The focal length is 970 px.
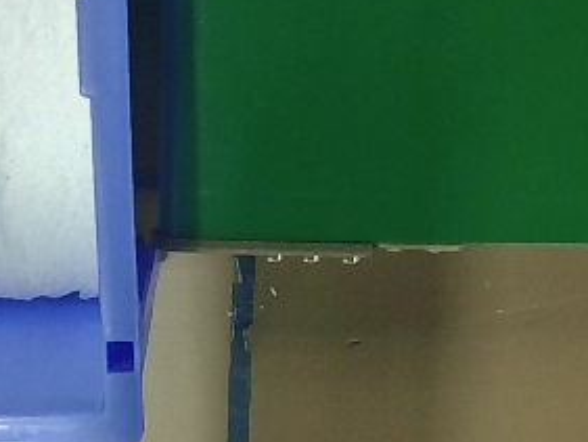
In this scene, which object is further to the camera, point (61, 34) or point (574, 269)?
point (574, 269)

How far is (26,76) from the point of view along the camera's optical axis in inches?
14.89

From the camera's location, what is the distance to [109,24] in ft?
0.90

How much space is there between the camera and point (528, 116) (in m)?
0.36

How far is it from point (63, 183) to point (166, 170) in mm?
57

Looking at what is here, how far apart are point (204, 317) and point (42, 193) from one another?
97 millimetres

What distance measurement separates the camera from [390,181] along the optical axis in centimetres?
36.1

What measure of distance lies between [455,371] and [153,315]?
0.14 metres

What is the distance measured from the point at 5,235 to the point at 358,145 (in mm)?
148

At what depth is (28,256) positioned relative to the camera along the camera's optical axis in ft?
1.28

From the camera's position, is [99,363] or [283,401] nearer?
[99,363]

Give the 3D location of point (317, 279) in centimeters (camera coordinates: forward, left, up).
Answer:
(44.0, -1.0, -2.6)

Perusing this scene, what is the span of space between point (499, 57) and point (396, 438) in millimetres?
189

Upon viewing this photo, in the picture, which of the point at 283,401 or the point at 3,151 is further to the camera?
the point at 283,401

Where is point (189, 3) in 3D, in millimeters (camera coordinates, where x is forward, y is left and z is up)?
(344, 37, 77)

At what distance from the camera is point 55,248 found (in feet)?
1.29

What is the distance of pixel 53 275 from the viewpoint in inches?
15.50

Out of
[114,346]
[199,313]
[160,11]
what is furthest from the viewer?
[199,313]

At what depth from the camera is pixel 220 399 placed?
17.60 inches

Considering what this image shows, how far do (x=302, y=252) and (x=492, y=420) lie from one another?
0.504ft

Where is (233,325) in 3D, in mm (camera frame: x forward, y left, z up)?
(441, 28, -48)

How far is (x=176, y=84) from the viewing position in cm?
34.9

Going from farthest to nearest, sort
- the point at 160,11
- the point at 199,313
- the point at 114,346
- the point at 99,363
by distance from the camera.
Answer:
the point at 199,313 > the point at 160,11 > the point at 99,363 > the point at 114,346
